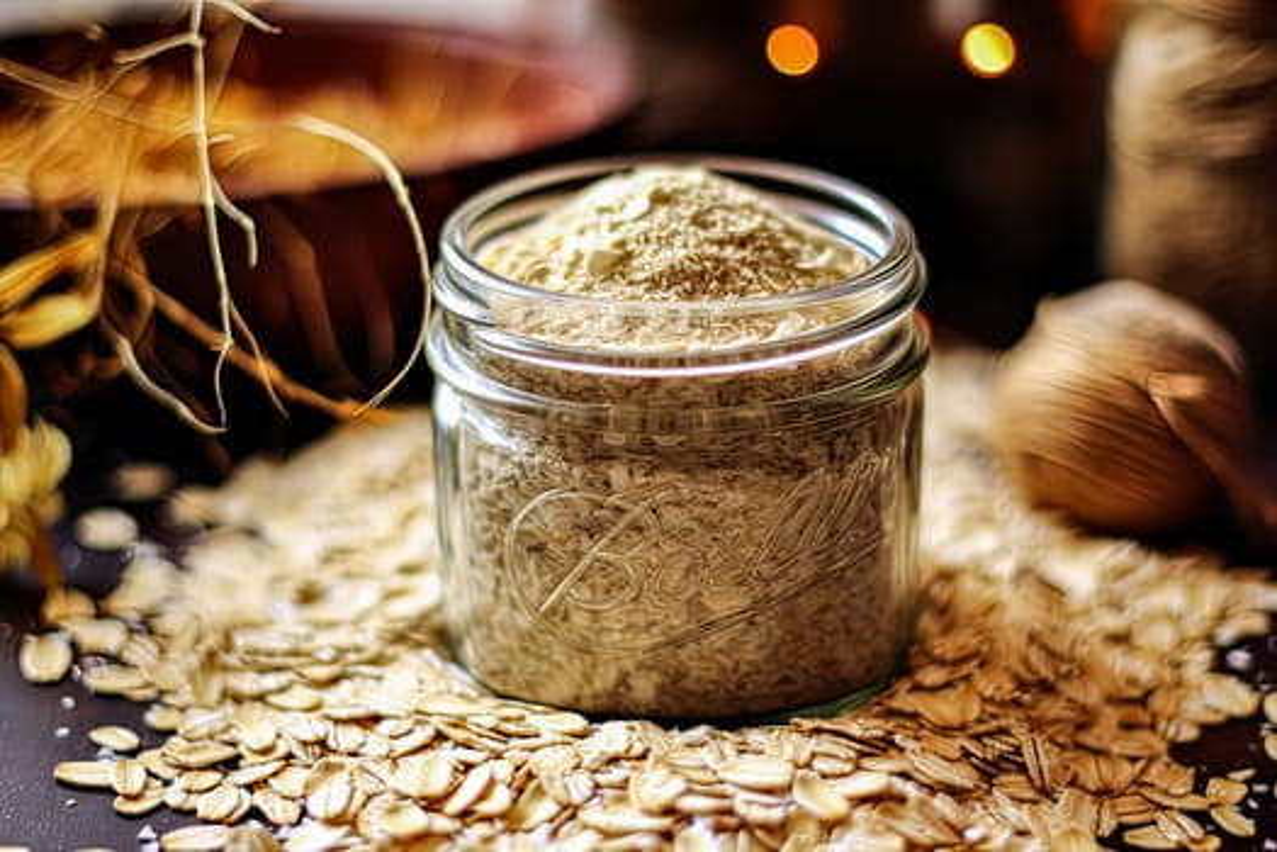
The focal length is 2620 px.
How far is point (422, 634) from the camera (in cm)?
43.9
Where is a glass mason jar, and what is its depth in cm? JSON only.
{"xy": [682, 471], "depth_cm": 39.1}
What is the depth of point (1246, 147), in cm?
49.4
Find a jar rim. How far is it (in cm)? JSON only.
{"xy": [738, 169], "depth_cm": 45.1}
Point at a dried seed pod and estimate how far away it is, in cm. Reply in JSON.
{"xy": [1129, 412], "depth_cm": 45.8}
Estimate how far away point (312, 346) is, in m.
0.502
